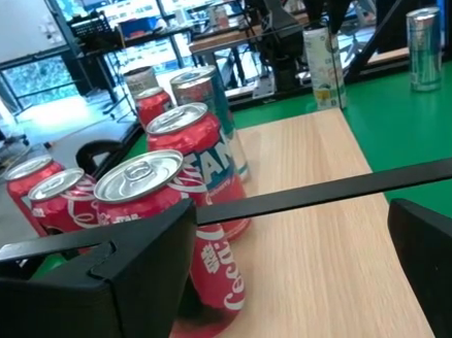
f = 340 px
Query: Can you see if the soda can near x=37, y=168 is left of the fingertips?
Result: yes
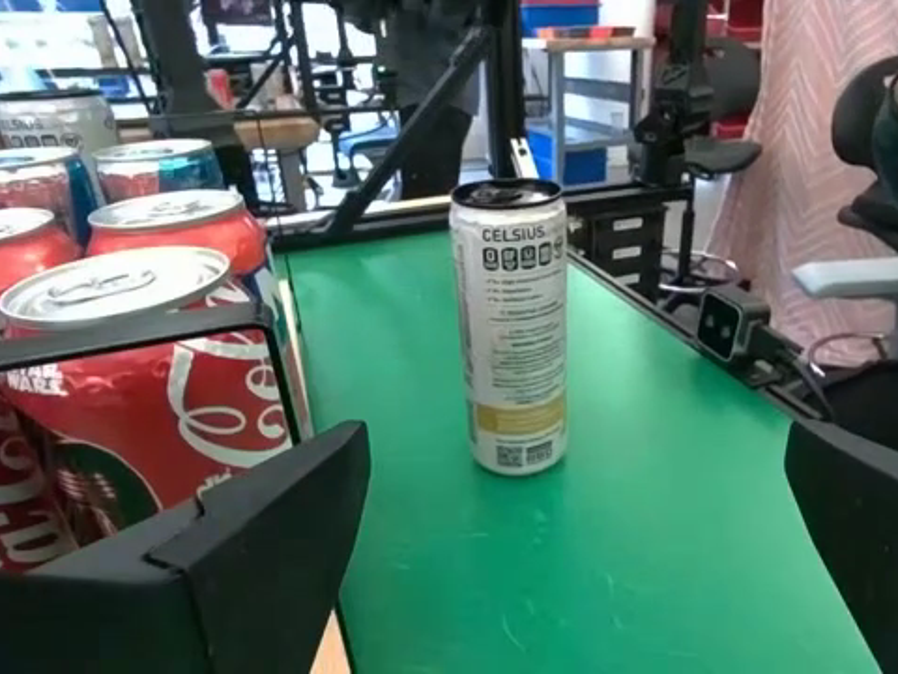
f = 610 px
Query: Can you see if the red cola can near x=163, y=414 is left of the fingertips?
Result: yes
